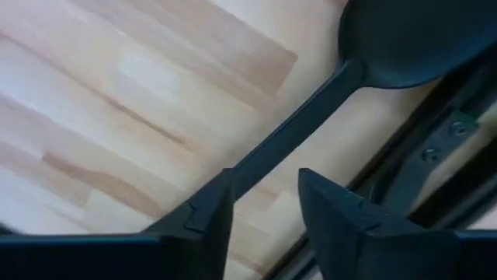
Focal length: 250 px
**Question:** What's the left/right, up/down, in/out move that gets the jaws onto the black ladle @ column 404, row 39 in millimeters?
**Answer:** 71 millimetres right, 58 millimetres up, 45 millimetres forward

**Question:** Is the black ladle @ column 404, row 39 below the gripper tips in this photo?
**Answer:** no

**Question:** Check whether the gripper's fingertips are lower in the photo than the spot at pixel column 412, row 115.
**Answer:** yes

